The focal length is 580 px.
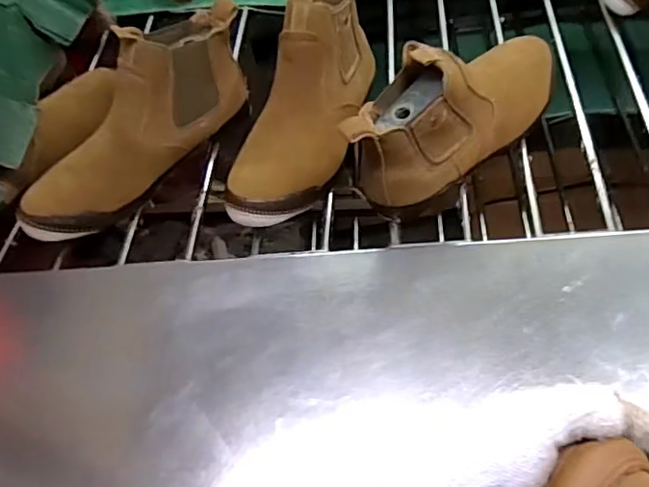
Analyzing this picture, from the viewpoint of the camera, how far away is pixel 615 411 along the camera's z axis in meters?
0.310

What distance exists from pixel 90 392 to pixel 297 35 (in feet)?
1.244

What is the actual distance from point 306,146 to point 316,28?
123 millimetres

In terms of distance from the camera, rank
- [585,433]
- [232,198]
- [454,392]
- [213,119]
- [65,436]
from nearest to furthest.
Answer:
[585,433] → [454,392] → [65,436] → [232,198] → [213,119]

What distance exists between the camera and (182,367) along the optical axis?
0.497 meters

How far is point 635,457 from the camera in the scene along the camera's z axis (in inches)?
11.89

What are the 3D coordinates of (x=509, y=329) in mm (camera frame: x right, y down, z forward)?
(153, 70, 461)

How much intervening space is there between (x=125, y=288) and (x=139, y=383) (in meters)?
0.110

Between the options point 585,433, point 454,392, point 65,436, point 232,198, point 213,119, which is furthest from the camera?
point 213,119

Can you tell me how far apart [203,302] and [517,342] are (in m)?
0.276

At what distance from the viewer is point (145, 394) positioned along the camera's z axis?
1.601ft

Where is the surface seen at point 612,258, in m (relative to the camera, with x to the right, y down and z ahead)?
(0.257, 0.013, 0.489)

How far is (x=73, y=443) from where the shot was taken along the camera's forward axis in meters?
0.486

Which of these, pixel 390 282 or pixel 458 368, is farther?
pixel 390 282

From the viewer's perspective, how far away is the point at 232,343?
0.501 meters

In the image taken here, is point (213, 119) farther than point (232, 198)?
Yes

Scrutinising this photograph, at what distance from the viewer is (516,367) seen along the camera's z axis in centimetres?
44.3

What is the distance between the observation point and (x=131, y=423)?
47.6cm

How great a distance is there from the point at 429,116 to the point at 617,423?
0.973 feet

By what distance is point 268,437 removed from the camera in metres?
0.451

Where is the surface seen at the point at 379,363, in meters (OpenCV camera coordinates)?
(0.046, 0.095, 0.463)

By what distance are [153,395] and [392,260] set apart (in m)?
0.227

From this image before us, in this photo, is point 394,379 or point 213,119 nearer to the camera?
point 394,379
